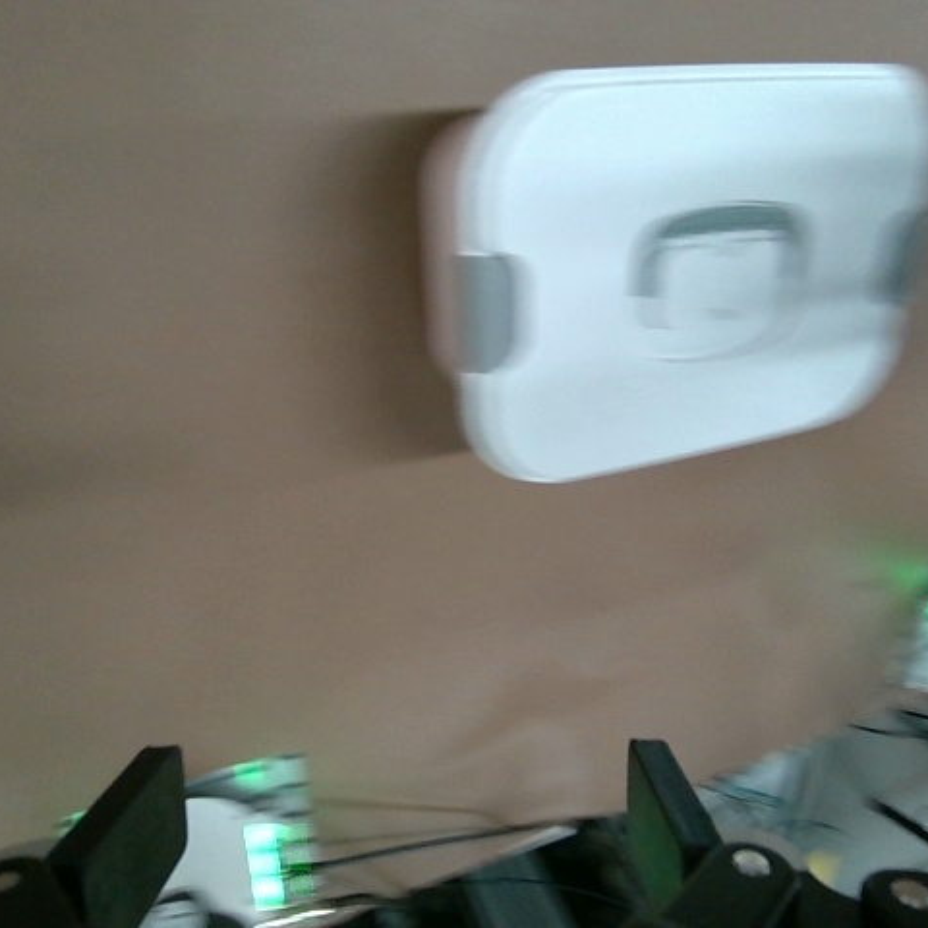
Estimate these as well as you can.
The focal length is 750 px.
<question>Locate the box with one point.</question>
<answer>x=704, y=416</answer>
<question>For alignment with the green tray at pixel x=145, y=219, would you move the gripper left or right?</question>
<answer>The camera can't see the green tray from here.</answer>
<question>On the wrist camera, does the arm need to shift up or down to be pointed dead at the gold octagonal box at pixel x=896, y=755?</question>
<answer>I can't tell, because I don't see any gold octagonal box.</answer>
